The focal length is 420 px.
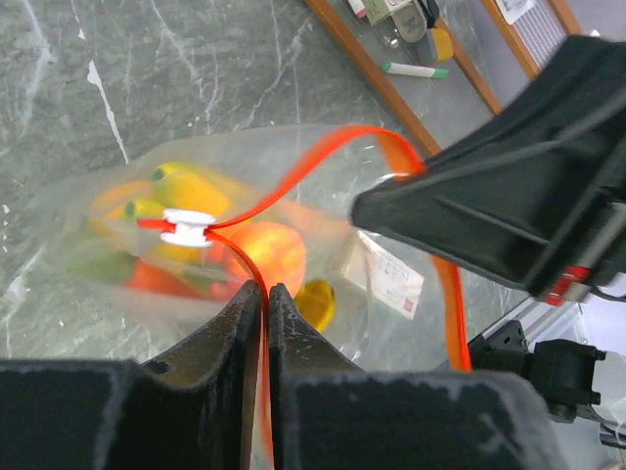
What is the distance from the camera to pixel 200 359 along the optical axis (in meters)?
0.08

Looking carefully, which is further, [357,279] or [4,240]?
[357,279]

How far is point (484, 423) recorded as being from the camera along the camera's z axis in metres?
0.03

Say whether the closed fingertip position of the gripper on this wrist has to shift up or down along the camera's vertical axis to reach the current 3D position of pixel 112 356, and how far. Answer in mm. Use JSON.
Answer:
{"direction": "down", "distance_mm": 83}

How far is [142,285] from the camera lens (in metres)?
0.36

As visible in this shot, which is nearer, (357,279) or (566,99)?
(566,99)

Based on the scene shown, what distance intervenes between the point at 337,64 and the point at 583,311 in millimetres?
623

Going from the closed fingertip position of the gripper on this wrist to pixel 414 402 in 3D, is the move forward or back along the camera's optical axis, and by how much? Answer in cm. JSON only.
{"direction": "back", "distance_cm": 11.5}

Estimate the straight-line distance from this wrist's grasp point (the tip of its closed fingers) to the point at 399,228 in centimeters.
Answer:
6.9

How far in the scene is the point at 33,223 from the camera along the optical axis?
0.32 meters

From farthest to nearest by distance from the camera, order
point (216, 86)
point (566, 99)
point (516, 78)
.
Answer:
point (516, 78) → point (216, 86) → point (566, 99)

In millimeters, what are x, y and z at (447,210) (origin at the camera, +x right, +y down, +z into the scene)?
(57, -11, 183)

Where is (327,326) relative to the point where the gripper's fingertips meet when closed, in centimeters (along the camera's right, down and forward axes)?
(3.2, 8.1, 31.5)

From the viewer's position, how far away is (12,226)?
1.006ft

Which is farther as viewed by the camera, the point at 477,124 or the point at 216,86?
the point at 477,124

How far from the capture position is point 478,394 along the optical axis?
0.03m

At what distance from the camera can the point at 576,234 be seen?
0.17 meters

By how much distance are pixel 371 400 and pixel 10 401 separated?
0.03 metres

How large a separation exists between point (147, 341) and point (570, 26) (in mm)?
606

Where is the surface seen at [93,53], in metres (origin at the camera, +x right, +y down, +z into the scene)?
(-0.193, -0.160, 0.356)

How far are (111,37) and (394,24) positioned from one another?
0.36 m

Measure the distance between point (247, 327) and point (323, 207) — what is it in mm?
386

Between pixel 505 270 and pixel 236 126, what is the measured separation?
1.039ft

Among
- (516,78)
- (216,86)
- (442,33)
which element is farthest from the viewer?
(516,78)

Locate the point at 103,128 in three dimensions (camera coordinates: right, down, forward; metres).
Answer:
(-0.183, -0.092, 0.354)

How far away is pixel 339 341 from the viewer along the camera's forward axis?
0.47 m

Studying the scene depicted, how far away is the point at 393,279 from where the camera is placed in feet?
1.58
